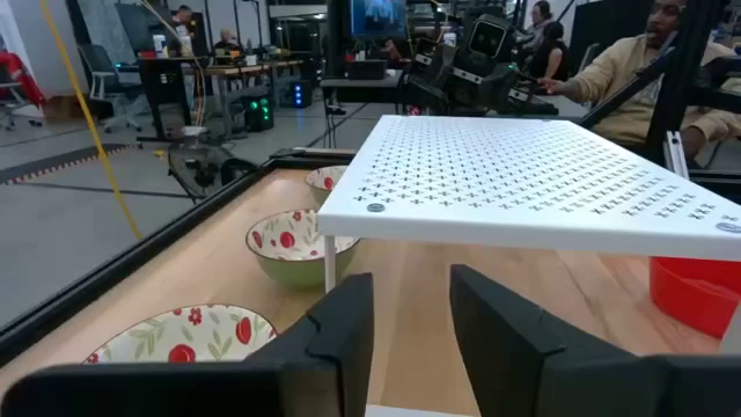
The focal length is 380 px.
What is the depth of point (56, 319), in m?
0.34
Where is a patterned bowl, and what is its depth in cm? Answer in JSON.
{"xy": [212, 331], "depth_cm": 28.0}
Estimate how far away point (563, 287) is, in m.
0.40
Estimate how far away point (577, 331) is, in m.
0.07
